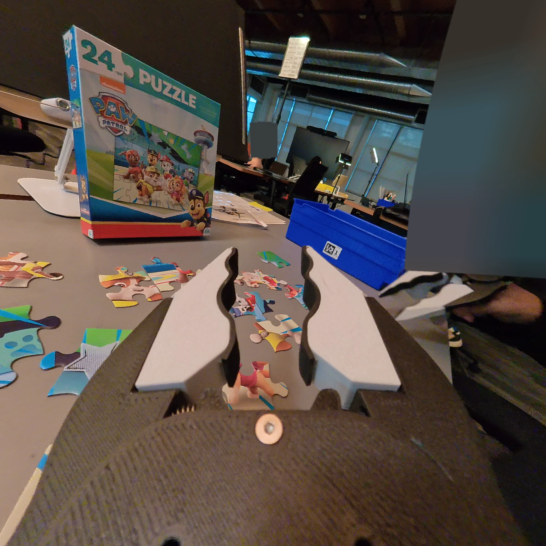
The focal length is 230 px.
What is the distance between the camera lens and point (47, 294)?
20.3 centimetres

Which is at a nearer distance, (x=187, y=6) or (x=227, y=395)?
(x=227, y=395)

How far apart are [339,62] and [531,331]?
5.808 metres

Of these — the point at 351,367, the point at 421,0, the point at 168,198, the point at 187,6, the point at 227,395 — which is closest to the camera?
the point at 351,367

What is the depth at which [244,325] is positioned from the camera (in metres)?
0.255

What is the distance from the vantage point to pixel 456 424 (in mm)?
55

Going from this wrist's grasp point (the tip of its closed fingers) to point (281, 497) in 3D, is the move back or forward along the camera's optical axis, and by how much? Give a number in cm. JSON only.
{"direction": "back", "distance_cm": 11.2}

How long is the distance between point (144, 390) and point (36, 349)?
6.51 inches

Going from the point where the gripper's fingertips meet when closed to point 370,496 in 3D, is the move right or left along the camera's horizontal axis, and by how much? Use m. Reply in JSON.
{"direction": "right", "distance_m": 0.018}

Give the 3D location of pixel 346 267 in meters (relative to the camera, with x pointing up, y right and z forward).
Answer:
(0.013, 0.170, 0.527)

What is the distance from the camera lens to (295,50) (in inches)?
86.43

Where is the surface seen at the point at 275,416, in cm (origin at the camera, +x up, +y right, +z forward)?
(-3.3, 0.1, 5.2)

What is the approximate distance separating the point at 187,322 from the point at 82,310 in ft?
0.598

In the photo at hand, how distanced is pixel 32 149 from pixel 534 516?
7.788ft

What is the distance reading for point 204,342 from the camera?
7.4 cm

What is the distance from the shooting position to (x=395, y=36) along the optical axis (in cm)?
375.2

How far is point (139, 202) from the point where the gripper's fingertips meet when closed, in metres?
0.258

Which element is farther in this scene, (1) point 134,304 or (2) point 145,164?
(2) point 145,164

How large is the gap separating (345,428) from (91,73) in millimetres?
372

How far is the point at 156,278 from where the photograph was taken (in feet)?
0.905

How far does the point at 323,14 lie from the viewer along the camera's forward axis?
3.698 metres

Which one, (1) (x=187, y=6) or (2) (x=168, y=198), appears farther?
(1) (x=187, y=6)

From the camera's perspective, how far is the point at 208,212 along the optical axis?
16.00 inches

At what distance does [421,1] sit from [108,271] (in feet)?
16.291

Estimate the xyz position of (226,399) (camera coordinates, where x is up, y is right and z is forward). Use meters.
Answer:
(-0.095, -0.035, 0.172)

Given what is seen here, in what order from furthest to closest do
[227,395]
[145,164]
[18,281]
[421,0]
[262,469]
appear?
[421,0] → [145,164] → [18,281] → [227,395] → [262,469]

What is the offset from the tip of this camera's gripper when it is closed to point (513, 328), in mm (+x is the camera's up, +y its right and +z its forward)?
(-91, 336, 168)
